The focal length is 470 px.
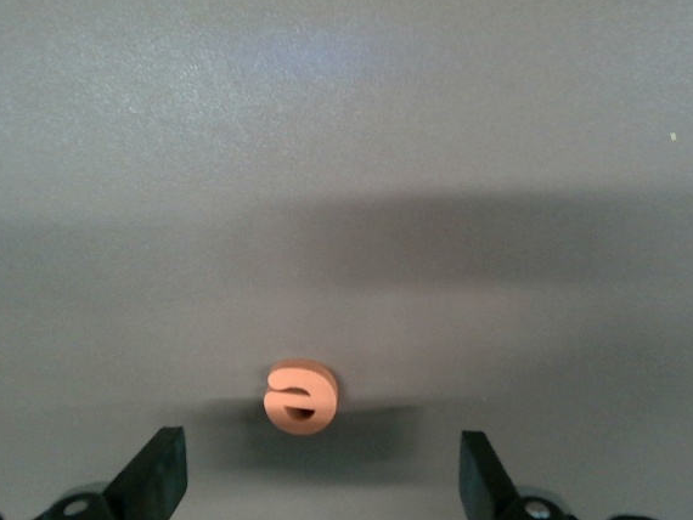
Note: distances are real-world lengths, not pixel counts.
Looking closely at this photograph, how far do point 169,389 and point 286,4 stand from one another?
0.137 meters

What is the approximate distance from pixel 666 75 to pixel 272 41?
0.121 m

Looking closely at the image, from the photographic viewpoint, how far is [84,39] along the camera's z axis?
0.150 meters

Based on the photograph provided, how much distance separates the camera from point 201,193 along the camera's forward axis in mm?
157

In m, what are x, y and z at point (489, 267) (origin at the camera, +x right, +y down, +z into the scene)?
(0.048, 0.003, 0.157)

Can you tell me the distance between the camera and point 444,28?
0.143 meters

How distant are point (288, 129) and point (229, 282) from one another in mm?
55

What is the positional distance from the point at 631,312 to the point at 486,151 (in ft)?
0.246

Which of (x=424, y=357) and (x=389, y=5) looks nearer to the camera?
(x=389, y=5)

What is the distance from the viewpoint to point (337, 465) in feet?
0.576

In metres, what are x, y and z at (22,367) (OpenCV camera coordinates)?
(-0.120, 0.040, 0.174)

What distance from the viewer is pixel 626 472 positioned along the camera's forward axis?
0.169 m

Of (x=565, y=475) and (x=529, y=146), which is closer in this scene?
(x=529, y=146)

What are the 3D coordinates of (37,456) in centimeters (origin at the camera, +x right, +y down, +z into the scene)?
(-12.0, 7.6, 18.2)

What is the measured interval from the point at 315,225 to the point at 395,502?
0.110 meters

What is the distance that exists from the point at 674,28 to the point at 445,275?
0.101 metres

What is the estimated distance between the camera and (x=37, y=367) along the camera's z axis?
0.570 ft

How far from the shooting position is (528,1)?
14.0 centimetres

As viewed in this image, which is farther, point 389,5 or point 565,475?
point 565,475

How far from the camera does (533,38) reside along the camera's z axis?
14.2 centimetres

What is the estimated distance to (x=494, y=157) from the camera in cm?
14.9
